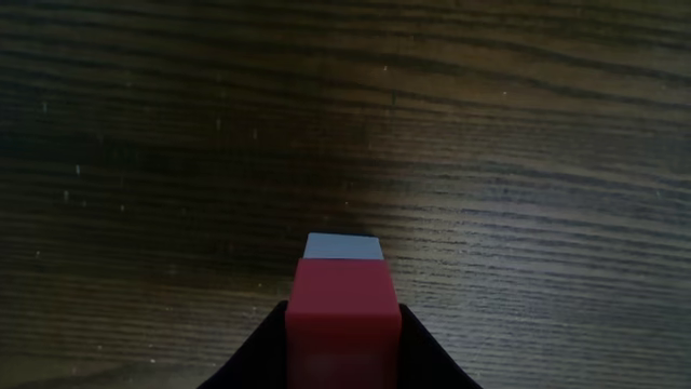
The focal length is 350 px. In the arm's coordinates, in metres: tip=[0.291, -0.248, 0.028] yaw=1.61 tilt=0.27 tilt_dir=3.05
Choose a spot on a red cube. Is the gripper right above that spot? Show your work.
Red cube: pixel (344, 308)
Spot straight below the gripper: (339, 324)
Gap right in the picture: about 0.000 m
Gap up in the picture: about 0.011 m
Picture right, in the arm's axes = (cos(yaw), sin(yaw)) = (cos(1.61), sin(1.61)) = (-0.039, 0.999)
Picture up, in the arm's axes = (-sin(yaw), cos(yaw)) = (-0.999, -0.039)
Move = gap right * picture right + gap up * picture up = 0.000 * (-0.039, 0.999) + 0.011 * (-0.999, -0.039) = (-0.011, 0.000) m
Goal = tip + move = (0.291, -0.248) + (-0.011, 0.000) = (0.280, -0.248) m
Distance to move = sqrt((-0.011)^2 + 0.000^2) = 0.011 m
Lined up (within 0.02 m)? 0.011 < 0.02, so yes
